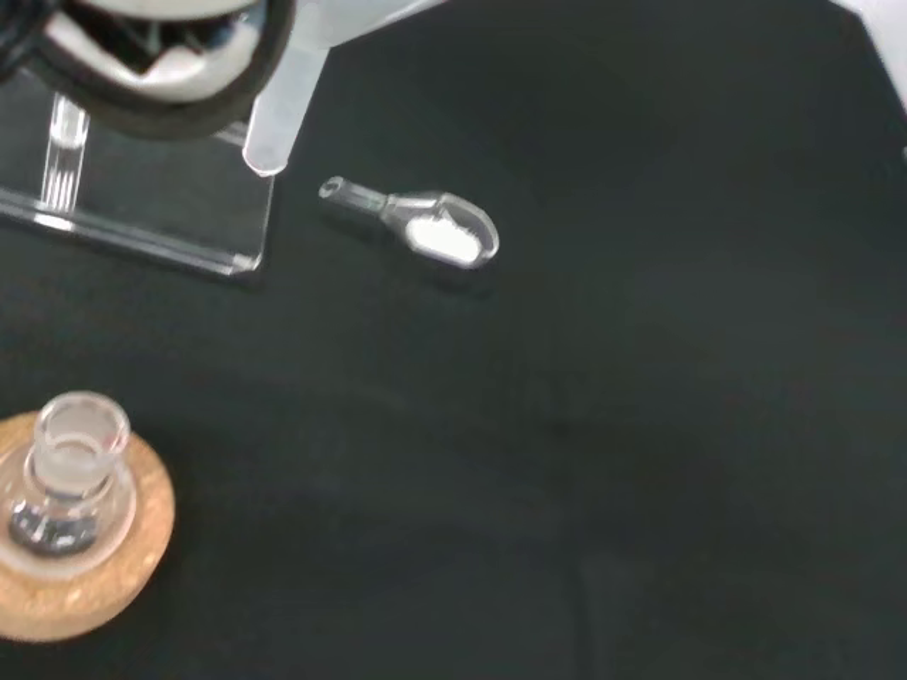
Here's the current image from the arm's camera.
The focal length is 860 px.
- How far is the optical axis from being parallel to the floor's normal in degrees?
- Approximately 43 deg
